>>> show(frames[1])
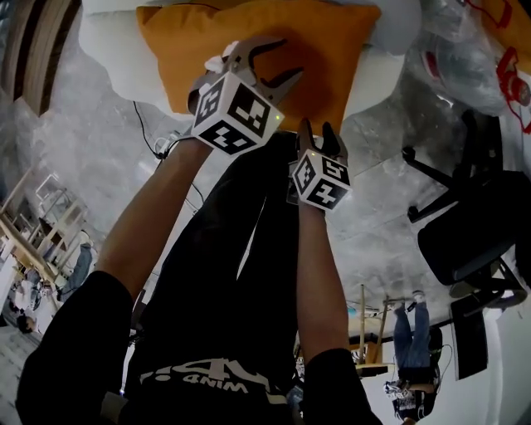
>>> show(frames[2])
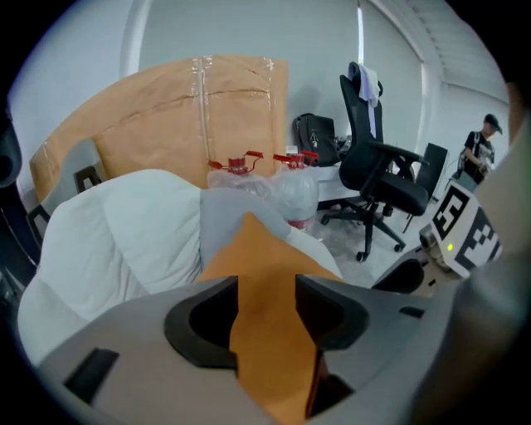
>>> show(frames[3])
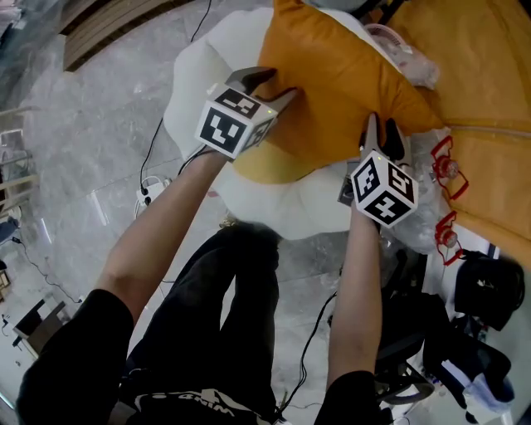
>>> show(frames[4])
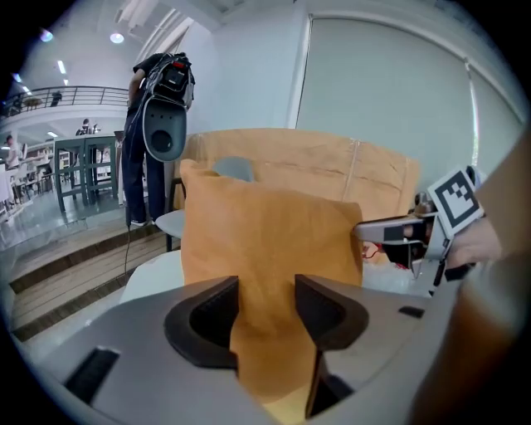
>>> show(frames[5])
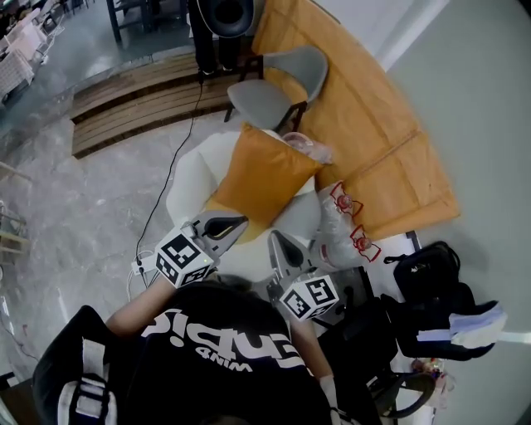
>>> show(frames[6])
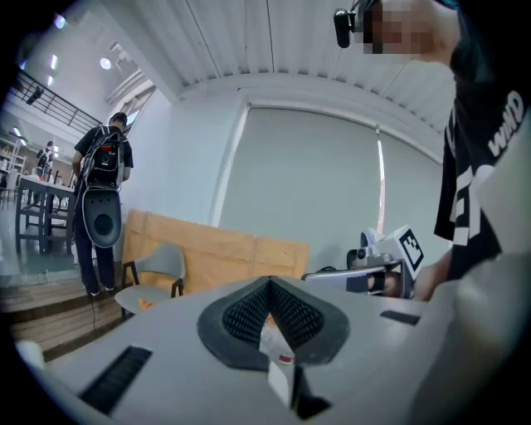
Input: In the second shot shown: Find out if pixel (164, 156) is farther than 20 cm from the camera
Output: yep
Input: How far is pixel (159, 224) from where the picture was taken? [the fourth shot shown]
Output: 50.1 cm
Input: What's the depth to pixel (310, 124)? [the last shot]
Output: 124.5 cm
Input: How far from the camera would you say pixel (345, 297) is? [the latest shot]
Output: 6.8 cm
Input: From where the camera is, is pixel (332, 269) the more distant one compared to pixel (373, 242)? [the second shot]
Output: nope
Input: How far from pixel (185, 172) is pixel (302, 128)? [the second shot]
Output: 78.5 cm
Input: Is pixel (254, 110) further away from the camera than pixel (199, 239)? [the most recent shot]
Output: yep
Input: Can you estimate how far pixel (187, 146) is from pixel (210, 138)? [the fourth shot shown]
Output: 34.7 cm
